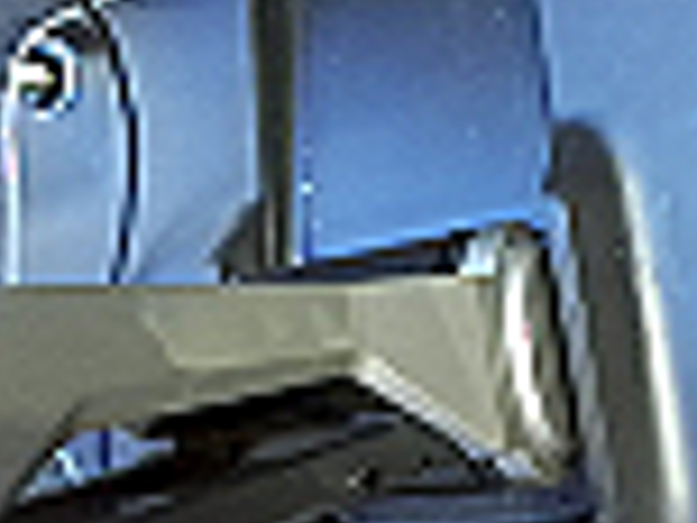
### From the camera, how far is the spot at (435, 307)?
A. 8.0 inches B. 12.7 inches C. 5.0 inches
B

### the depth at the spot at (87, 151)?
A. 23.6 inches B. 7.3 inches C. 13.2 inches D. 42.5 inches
A

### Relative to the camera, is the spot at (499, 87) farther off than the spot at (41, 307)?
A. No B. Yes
B

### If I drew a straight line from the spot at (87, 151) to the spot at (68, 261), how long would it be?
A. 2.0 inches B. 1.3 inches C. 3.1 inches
C

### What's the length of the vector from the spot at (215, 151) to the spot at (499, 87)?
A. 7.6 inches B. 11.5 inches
A

